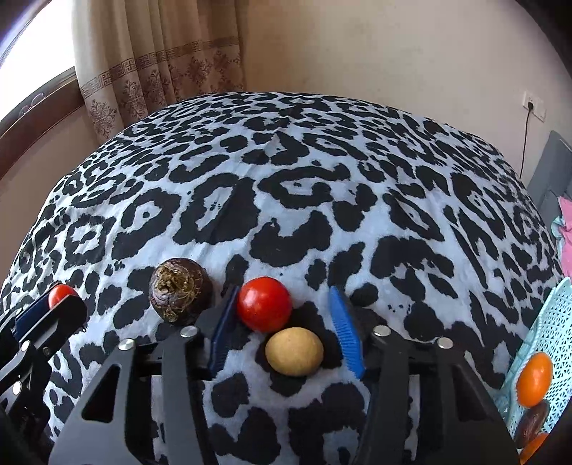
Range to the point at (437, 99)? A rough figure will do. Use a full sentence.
In camera coordinates, the point at (437, 99) has a depth of 66cm.

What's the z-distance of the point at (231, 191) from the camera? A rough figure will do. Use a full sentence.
In this image, the depth of the point at (231, 191) is roughly 18cm.

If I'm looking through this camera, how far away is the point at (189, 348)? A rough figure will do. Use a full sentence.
The point at (189, 348) appears at a camera distance of 7cm.

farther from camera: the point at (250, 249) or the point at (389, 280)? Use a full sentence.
Of the point at (250, 249) and the point at (389, 280), the more distant from the viewpoint is the point at (250, 249).

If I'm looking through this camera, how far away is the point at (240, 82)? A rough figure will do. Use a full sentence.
In camera coordinates, the point at (240, 82) has a depth of 98cm.

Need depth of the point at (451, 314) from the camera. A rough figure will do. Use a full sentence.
The point at (451, 314) sits 10cm from the camera.

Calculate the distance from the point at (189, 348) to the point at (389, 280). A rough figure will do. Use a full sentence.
The vector from the point at (189, 348) to the point at (389, 280) has a length of 12cm.

